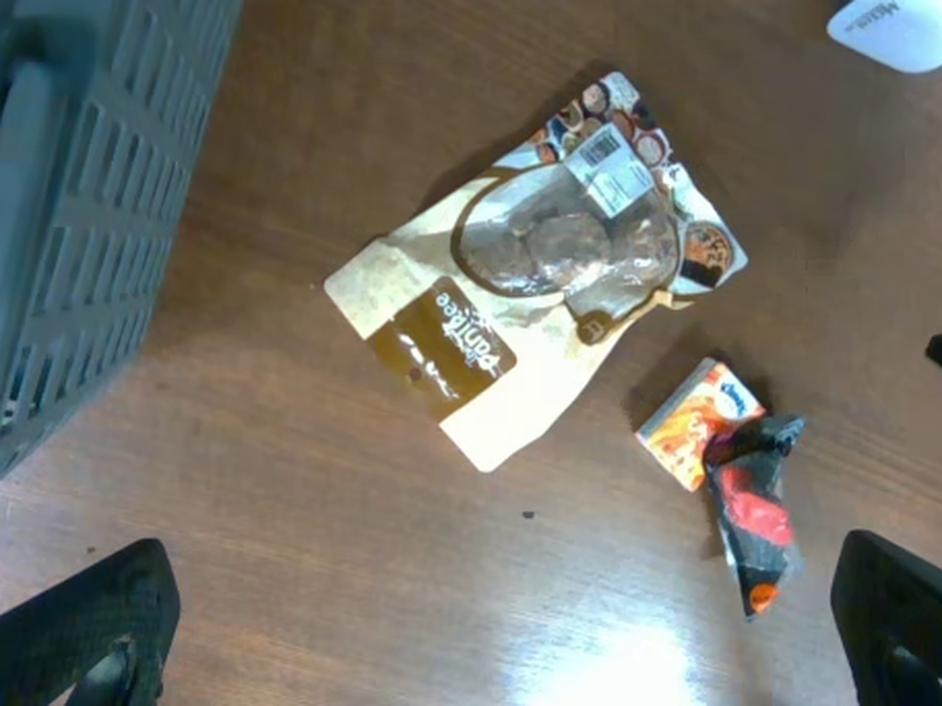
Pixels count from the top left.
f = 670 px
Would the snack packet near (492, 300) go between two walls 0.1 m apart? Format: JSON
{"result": false}
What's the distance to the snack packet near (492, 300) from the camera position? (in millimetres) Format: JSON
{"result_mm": 408}
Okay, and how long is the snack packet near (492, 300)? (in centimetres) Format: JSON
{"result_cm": 22.5}
